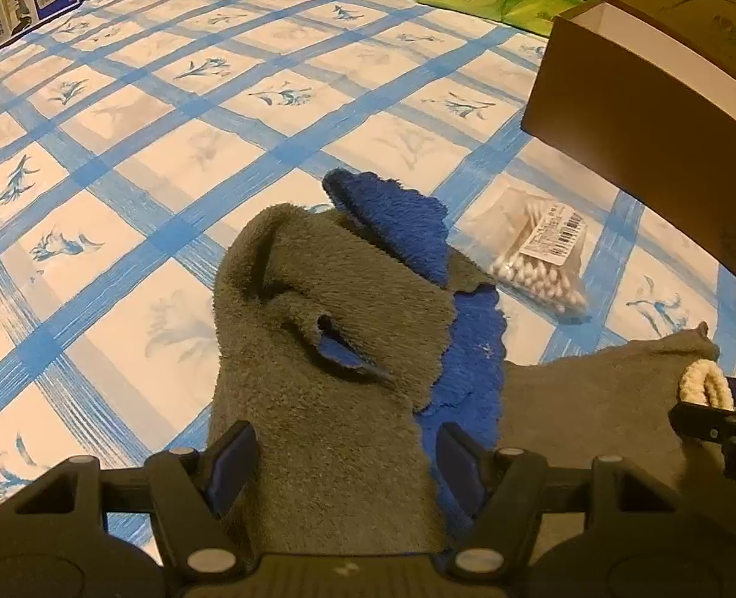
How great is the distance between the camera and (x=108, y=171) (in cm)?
30.0

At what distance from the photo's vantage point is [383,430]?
20.2 centimetres

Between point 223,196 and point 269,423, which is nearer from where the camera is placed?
point 269,423

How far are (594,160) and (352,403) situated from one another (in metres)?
0.31

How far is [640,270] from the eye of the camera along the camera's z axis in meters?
0.29

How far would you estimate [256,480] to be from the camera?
16.2cm

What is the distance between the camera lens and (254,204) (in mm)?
289

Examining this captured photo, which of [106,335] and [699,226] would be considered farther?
[699,226]

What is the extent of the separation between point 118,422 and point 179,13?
1.882 feet

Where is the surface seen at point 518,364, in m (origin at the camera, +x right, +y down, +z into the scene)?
(0.082, 0.035, 0.238)

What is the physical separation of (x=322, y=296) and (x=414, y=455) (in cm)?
8.4

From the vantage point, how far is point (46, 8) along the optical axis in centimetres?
51.6

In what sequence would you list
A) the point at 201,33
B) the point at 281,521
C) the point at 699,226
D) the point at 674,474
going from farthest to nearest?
the point at 201,33 > the point at 699,226 > the point at 674,474 > the point at 281,521

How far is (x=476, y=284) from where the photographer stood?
0.26 meters

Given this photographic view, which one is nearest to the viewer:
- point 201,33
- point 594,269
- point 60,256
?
point 60,256

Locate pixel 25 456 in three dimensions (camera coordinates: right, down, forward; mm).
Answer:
(-174, 79, 175)

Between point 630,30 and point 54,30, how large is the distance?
0.82 m

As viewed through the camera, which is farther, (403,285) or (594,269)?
(594,269)

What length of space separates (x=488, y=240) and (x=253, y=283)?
0.16 m

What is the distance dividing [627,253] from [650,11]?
1.452 feet

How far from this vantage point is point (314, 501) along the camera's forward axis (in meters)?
0.17

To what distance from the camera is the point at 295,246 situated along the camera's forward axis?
0.714ft

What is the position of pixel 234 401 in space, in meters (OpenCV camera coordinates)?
(-0.053, 0.041, 0.176)
